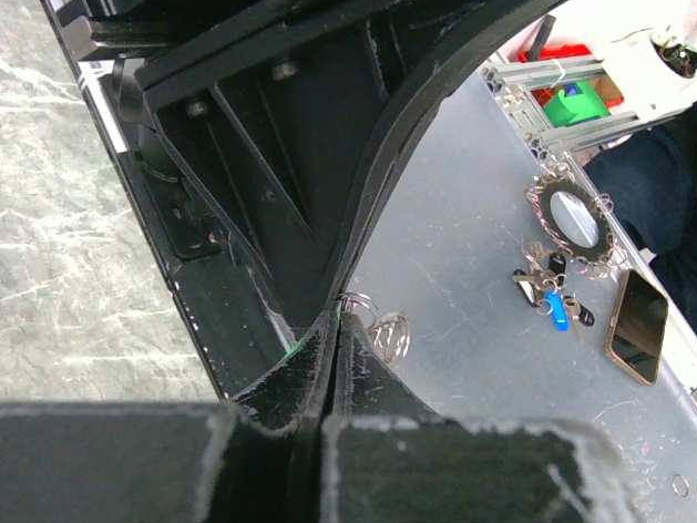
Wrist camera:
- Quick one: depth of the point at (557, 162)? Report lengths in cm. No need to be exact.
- 66 cm
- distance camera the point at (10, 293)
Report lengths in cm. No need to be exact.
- 35 cm
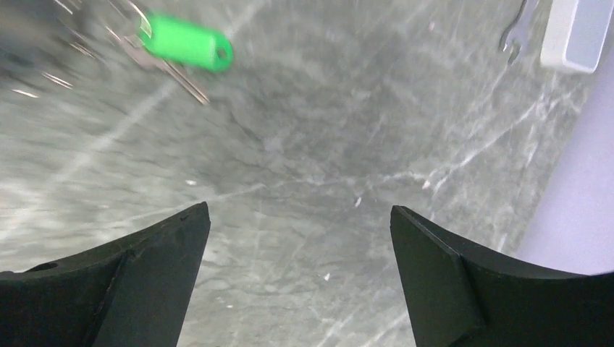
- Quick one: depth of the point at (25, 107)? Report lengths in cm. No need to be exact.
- 15 cm
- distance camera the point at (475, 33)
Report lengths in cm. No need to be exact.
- 27 cm
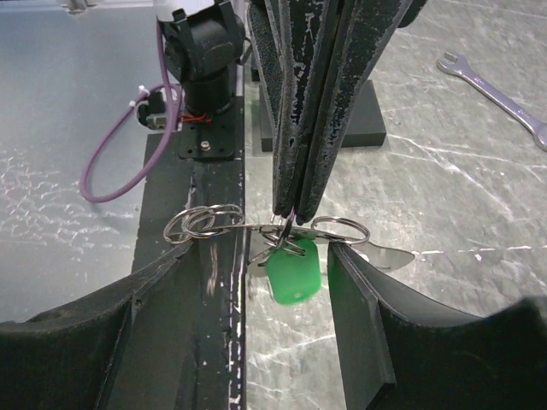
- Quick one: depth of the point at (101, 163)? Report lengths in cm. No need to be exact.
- 47 cm
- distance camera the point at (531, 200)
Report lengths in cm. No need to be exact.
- 44 cm
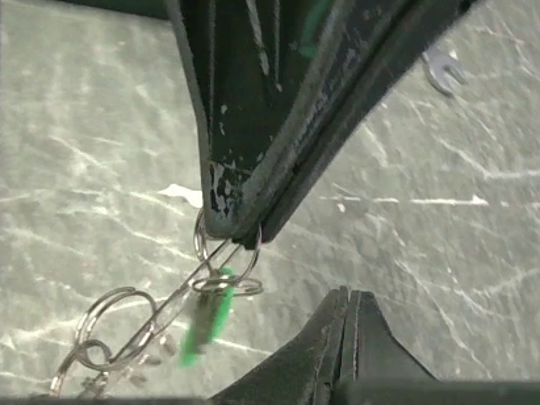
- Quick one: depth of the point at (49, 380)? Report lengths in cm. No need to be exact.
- 37 cm
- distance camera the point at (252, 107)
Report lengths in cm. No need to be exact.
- 14 cm
